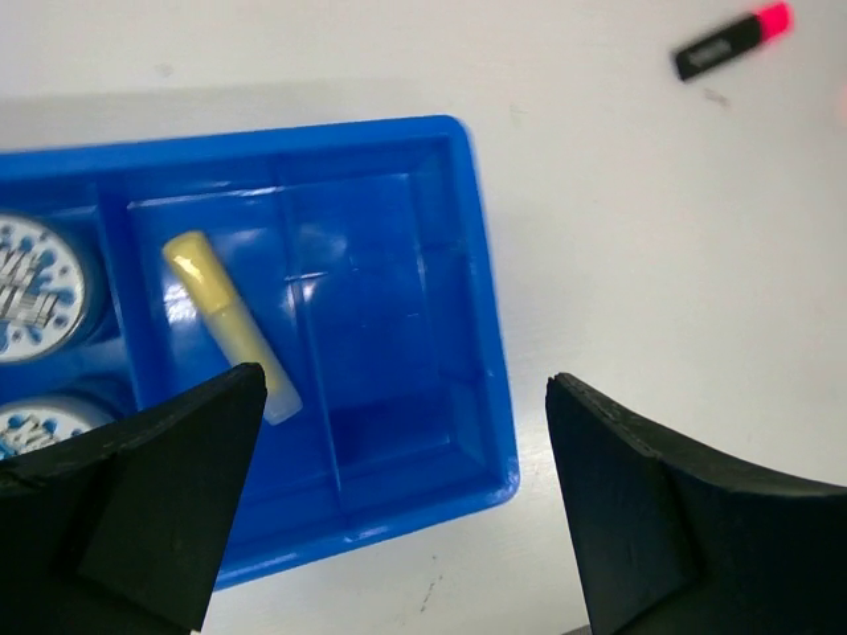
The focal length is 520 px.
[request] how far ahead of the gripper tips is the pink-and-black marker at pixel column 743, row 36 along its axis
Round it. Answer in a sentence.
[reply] Counting only the direction the gripper points, the pink-and-black marker at pixel column 743, row 36 is ahead of the jaw tips by 33 centimeters.
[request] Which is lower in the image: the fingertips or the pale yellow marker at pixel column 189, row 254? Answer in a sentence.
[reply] In the image, the fingertips appear lower than the pale yellow marker at pixel column 189, row 254.
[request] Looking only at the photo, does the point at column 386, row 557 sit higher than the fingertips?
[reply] No.
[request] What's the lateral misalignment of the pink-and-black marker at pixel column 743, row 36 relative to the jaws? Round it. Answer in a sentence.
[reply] The lateral offset of the pink-and-black marker at pixel column 743, row 36 from the gripper fingertips is 24 centimeters right.
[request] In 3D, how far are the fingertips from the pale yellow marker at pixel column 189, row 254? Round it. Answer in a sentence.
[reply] The distance separating the pale yellow marker at pixel column 189, row 254 from the fingertips is 18 centimeters.
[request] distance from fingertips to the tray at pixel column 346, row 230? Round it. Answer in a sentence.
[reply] The gap between the jaw tips and the tray is about 19 centimeters.
